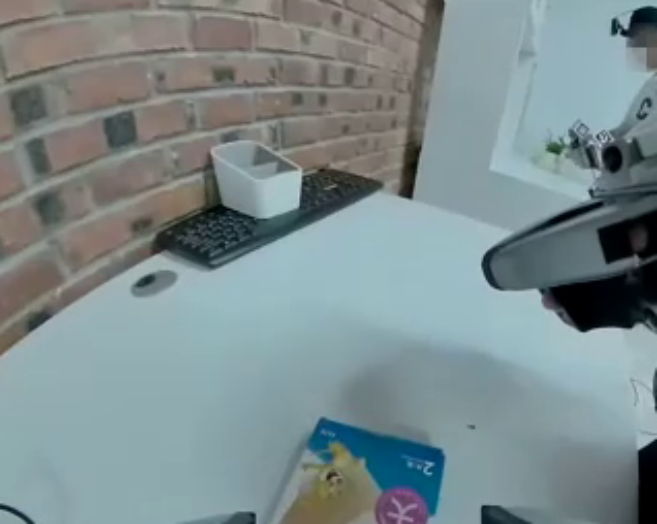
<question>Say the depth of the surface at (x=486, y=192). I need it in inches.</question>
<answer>40.1 inches.</answer>
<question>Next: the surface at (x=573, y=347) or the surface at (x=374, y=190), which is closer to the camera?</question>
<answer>That would be the surface at (x=573, y=347).</answer>
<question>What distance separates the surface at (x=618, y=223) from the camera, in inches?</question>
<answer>The depth is 4.8 inches.</answer>
